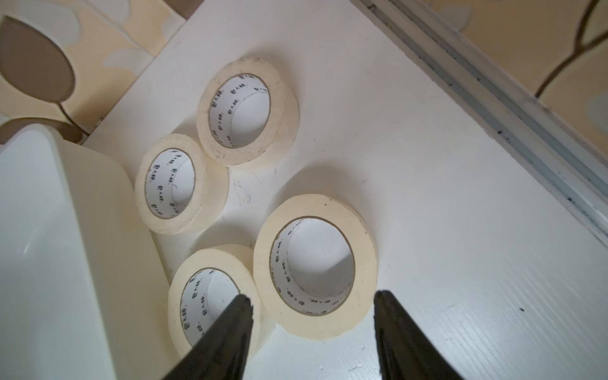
how far away is the point at (104, 22) from the camera in this shot
In centimeters, please.
Answer: The range from the camera to the point at (104, 22) is 29.7 centimetres.
In this picture, how far from the camera is the point at (547, 184), in centimeters?
Answer: From where the picture was taken, the point at (547, 184) is about 18.1 centimetres away.
camera to the point at (294, 331) distance pls
In centimeters, please.
Answer: Looking through the camera, the point at (294, 331) is about 18.8 centimetres away.
